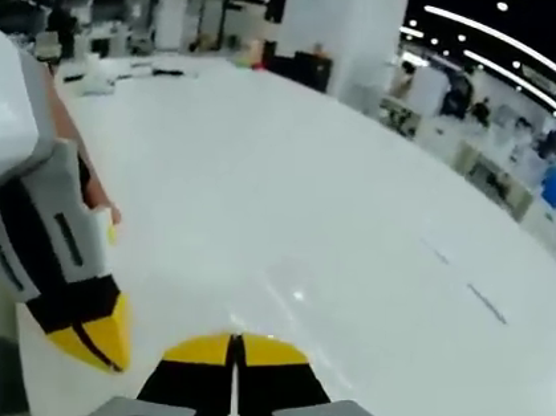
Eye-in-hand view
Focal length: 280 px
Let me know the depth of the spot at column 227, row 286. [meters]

I'd say 0.22 m.

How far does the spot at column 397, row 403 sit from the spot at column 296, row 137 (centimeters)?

Just about 34 cm.

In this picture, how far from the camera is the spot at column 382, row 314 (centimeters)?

I'd say 22 cm.

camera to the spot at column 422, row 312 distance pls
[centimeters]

About 22 cm.

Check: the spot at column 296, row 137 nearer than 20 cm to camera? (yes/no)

no

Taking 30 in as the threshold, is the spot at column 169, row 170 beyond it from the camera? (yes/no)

no

